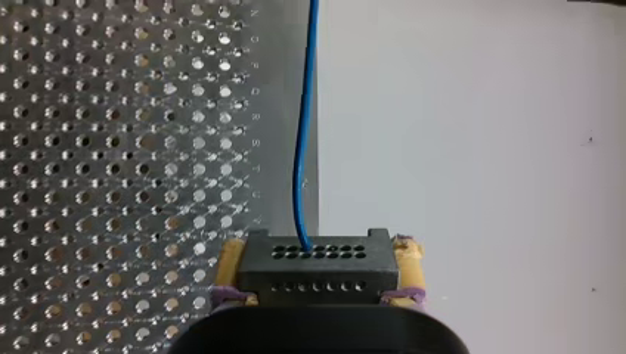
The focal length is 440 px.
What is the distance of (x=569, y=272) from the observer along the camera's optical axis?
413 millimetres

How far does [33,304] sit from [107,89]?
0.163 m

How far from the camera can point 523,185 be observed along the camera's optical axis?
405 millimetres

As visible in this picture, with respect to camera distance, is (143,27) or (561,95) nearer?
(143,27)

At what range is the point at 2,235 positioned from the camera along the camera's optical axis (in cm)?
31.3

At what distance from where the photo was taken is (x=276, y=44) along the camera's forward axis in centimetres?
35.6

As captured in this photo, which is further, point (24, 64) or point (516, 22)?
point (516, 22)

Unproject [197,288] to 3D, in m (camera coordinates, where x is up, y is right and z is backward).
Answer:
(-0.075, -0.089, -0.338)

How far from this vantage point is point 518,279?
402mm

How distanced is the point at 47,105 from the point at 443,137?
312 mm

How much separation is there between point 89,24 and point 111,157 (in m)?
0.098

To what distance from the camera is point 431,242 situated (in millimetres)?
385

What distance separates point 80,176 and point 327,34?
22.0 cm

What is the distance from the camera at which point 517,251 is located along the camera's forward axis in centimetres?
40.2

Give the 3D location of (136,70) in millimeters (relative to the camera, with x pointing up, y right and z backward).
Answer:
(89, -133, -332)

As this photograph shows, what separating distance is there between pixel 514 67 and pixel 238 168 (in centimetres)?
26.7

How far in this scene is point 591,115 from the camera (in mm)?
423

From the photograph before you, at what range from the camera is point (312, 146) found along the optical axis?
0.360 metres

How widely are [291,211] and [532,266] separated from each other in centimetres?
22.7

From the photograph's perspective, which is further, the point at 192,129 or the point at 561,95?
the point at 561,95

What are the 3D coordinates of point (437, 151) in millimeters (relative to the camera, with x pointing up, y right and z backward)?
(33, 107, -388)
